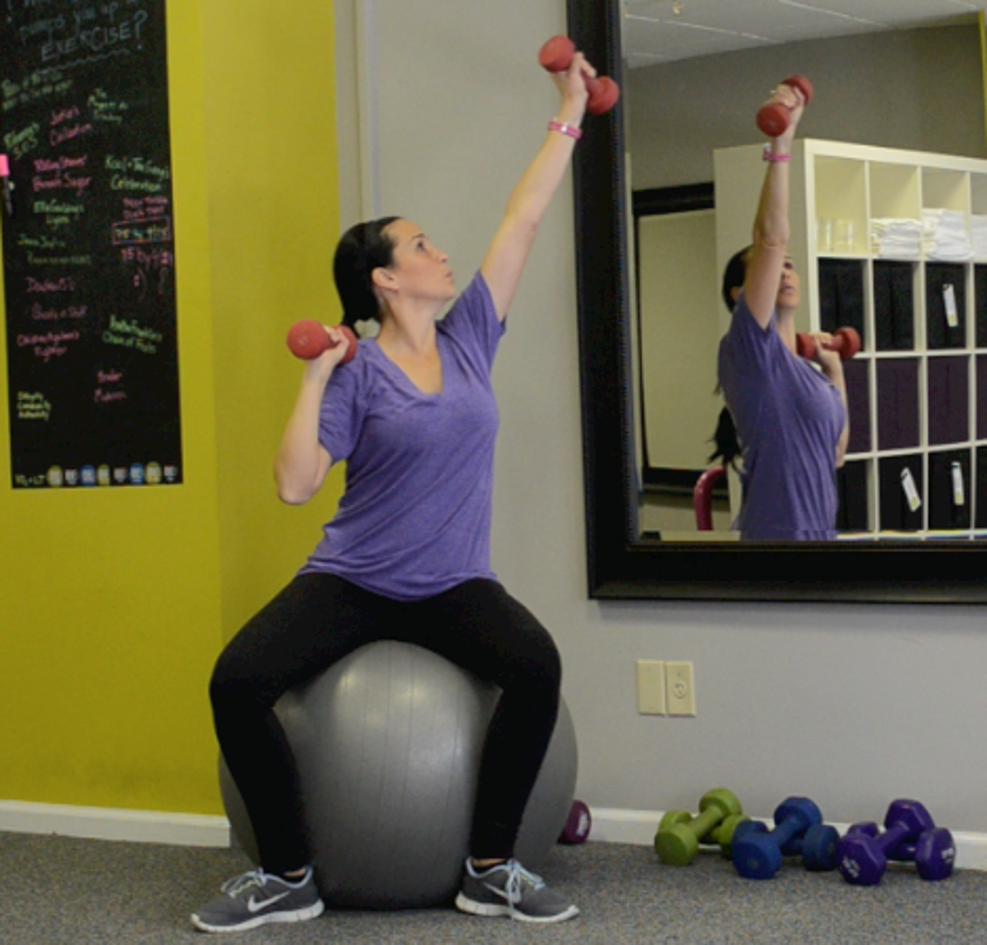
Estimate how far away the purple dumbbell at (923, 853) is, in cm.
241.2
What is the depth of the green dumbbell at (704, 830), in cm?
260.4
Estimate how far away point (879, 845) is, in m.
2.398
